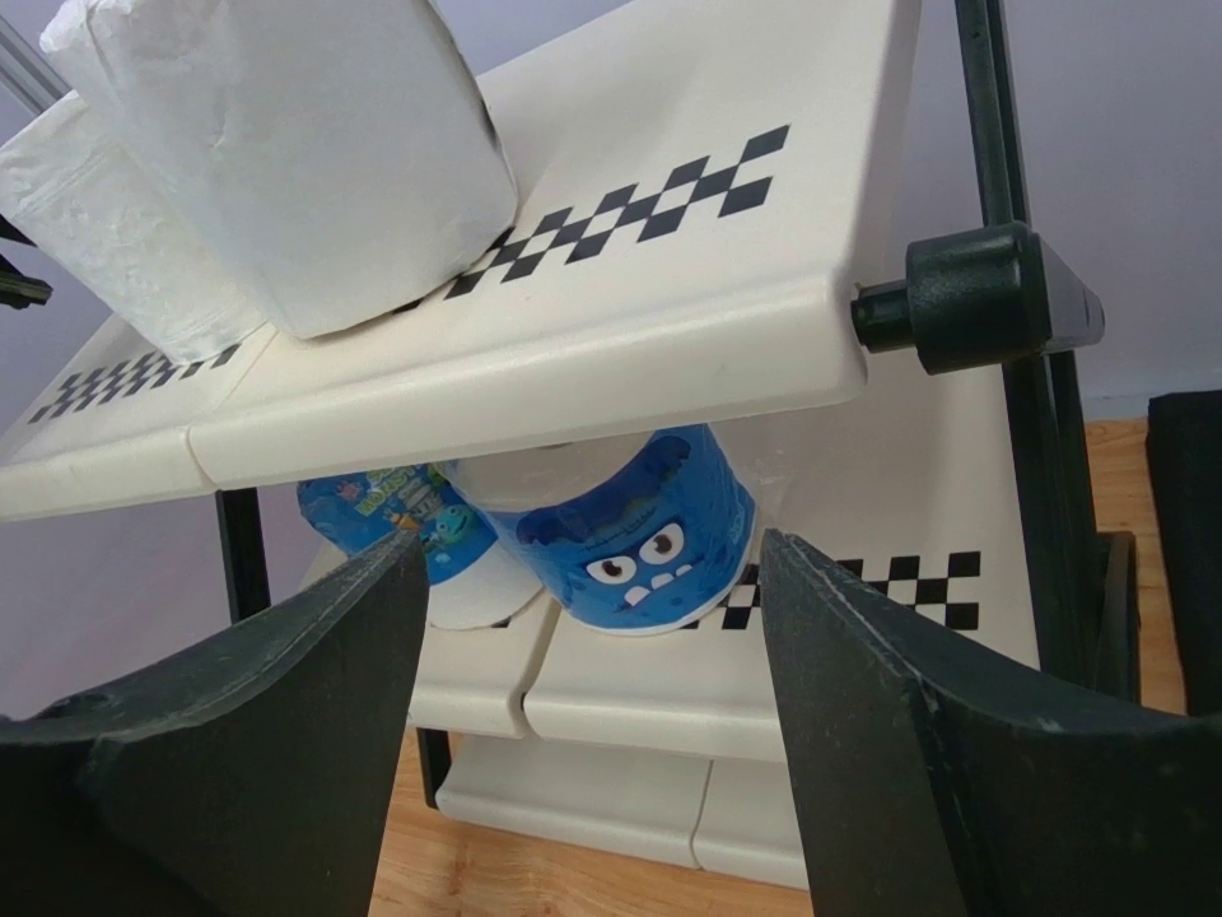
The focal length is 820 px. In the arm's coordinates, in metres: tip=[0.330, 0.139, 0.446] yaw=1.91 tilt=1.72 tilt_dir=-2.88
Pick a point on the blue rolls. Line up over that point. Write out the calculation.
Blue rolls: pixel (630, 536)
Where the gripper would land: (589, 550)
Gap right in the image ≈ -0.054 m, after correcting for the viewing angle (in raw pixels, the point is right of the landing spot)
Gap up in the image ≈ 0.133 m
Image right, in the arm's axes = (cos(yaw), sin(yaw)) = (cos(1.91), sin(1.91)) = (-0.333, 0.943)
Image up, in the arm's axes = (-sin(yaw), cos(yaw)) = (-0.943, -0.333)
Move = gap right × image right + gap up × image up = -0.054 × (-0.333, 0.943) + 0.133 × (-0.943, -0.333) = (-0.107, -0.095) m
Target = tip + move = (0.330, 0.139) + (-0.107, -0.095) = (0.223, 0.044) m
Distance to move = √((-0.107)² + (-0.095)²) = 0.143 m
Lined up already (within 0.02 m)? 0.143 ≥ 0.02, so no
